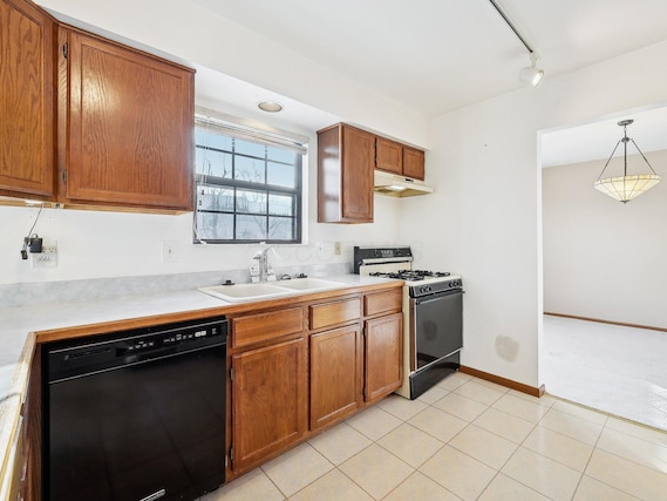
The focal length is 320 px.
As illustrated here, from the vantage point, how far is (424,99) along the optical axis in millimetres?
2933

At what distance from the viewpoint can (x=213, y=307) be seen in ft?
5.27

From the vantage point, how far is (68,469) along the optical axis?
4.16ft

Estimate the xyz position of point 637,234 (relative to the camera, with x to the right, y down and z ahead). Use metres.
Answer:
(4.45, -0.24, 4.50)

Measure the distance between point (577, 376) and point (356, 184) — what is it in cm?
275

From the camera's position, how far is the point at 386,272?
320 centimetres

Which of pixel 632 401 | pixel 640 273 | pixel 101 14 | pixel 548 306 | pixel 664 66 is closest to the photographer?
pixel 101 14

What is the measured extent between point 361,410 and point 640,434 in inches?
73.6

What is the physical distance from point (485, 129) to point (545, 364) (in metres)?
2.47

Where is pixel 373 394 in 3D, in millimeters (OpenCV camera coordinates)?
(306, 1088, 2420)

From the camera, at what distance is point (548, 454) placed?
190cm

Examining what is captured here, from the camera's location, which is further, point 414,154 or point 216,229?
point 414,154

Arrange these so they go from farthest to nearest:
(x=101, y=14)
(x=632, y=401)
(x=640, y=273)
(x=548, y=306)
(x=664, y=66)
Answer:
(x=548, y=306) → (x=640, y=273) → (x=632, y=401) → (x=664, y=66) → (x=101, y=14)

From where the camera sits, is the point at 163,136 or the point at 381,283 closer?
the point at 163,136

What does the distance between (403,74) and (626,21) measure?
1373 mm

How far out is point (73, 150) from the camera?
1.53 meters

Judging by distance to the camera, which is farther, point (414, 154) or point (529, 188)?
point (414, 154)

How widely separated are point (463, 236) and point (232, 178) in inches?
84.6

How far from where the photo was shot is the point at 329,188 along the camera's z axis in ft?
8.96

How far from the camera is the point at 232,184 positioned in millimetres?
2490

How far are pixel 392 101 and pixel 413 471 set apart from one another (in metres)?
2.88

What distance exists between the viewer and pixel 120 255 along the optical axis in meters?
1.93

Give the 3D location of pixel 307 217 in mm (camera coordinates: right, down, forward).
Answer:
(-219, -287, 2822)
